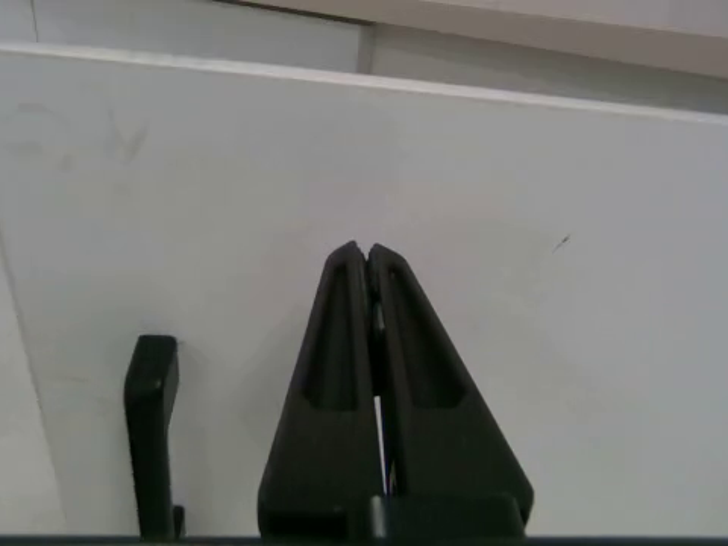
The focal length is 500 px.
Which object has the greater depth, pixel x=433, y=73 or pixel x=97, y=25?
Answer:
Pixel x=97, y=25 is more distant.
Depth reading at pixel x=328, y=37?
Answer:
I'd say 44.1 centimetres.
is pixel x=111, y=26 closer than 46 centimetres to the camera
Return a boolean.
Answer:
False
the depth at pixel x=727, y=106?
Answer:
It's roughly 25.9 centimetres from the lens.
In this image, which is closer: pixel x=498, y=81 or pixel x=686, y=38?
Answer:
Closer: pixel x=686, y=38
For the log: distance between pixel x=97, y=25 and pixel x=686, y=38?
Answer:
I'd say 101.9 centimetres.
